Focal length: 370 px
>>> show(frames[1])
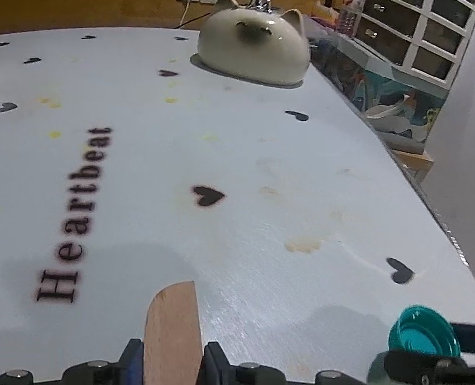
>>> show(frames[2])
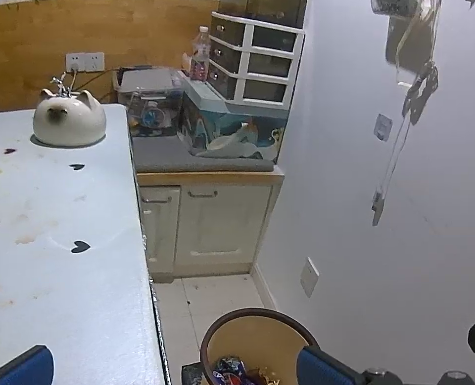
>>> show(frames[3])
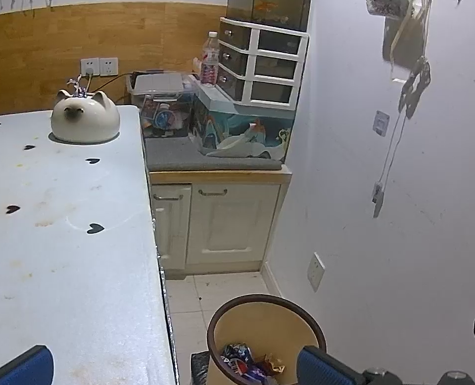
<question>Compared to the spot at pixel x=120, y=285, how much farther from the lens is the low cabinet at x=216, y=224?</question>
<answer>1004 millimetres</answer>
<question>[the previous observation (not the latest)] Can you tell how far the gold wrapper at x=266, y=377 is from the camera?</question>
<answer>783 millimetres</answer>
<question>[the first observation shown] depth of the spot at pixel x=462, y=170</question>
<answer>945 millimetres</answer>
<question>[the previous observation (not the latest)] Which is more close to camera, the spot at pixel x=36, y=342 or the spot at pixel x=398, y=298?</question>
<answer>the spot at pixel x=36, y=342</answer>
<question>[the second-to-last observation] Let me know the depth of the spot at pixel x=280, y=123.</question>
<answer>1298 millimetres</answer>
